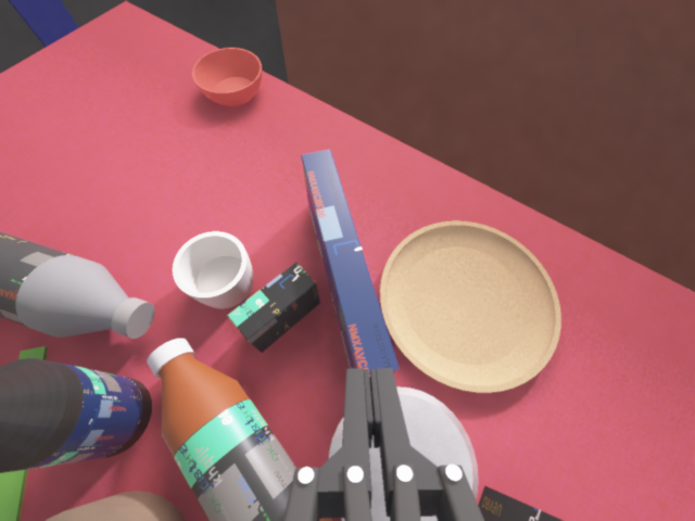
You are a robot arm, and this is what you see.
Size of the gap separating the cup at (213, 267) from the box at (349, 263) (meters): 0.064 m
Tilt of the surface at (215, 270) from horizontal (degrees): 0 deg
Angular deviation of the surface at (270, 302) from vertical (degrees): 90 deg
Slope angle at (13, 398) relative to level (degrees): 59 deg
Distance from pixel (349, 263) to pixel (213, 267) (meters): 0.145 m
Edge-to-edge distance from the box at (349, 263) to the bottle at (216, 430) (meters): 0.066 m
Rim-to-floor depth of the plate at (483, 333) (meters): 0.012 m
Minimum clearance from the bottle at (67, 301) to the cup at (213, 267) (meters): 0.026 m
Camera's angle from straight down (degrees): 25 deg
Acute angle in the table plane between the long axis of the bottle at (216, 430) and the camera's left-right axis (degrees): 49 deg
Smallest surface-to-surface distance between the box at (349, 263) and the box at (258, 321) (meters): 0.012 m
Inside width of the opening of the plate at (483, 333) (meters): 0.149 m
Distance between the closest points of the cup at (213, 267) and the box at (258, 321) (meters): 0.020 m
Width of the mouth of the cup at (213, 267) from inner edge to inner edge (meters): 0.053 m
